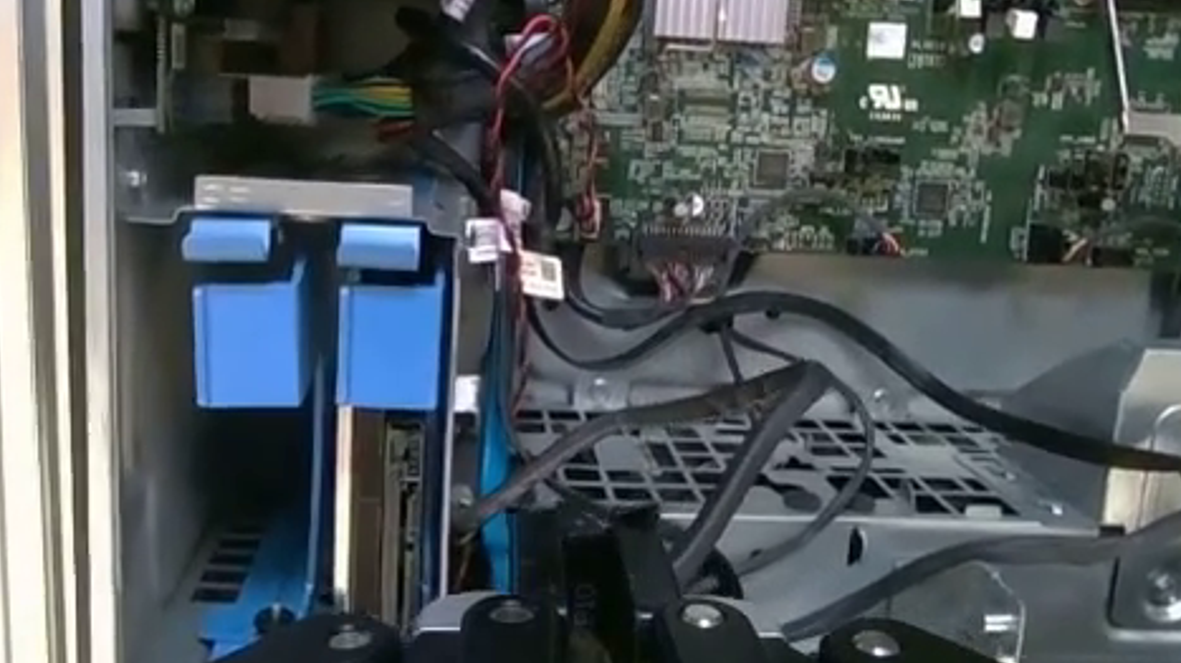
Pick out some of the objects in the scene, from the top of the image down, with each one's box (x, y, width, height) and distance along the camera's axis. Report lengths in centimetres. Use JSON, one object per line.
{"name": "multicolored wire bundle", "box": [311, 76, 104, 45], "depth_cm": 27.1}
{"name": "black cable", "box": [407, 132, 94, 86], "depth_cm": 28.5}
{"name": "black cable", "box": [561, 245, 117, 87], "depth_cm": 34.2}
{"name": "blue flat cable", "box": [478, 301, 38, 289], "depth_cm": 27.6}

